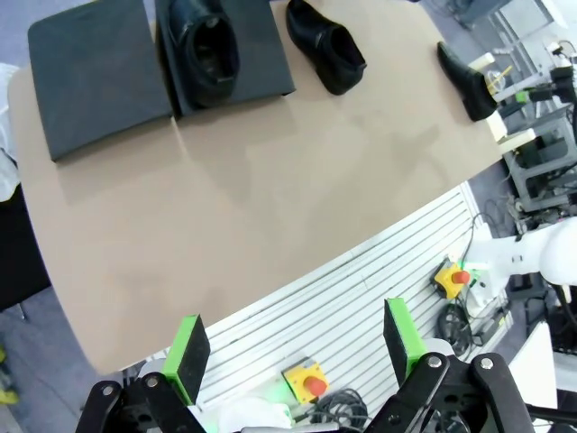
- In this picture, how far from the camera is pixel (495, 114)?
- The depth is 50.3in.
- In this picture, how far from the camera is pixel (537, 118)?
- The depth is 91.9in.
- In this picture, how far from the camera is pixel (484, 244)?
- The depth is 34.2in.
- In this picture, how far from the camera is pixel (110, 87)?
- The depth is 16.9in.
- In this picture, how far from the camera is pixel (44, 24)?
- The depth is 14.0in.
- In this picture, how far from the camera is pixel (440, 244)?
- The depth is 35.4in.
